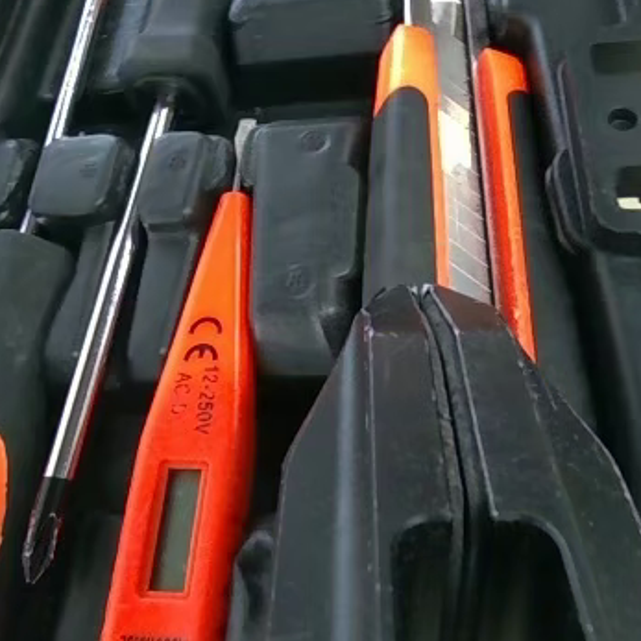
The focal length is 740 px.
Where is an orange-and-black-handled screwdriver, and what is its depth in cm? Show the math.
Pixel: (194, 464)
Endpoints: (140, 447), (252, 468)
Apparent size = √((252 − 140)² + (468 − 447)²) = 114 px
Actual size ≈ 1.8 cm
Depth = focal length × actual size / apparent size = 740 × 1.8 / 114 = 11.7 cm
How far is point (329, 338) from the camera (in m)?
0.12
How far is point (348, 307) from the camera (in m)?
0.12
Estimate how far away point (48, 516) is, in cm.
11.6
